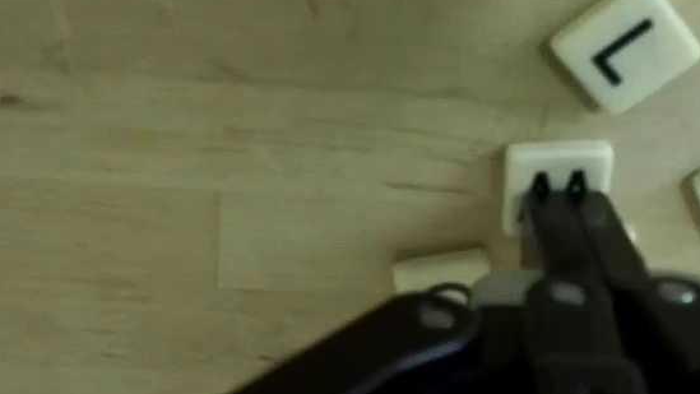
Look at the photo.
The whitish block at (626, 45) lies at roughly 15 centimetres from the camera.
The width across the whitish block at (626, 45) works out to 2 centimetres.
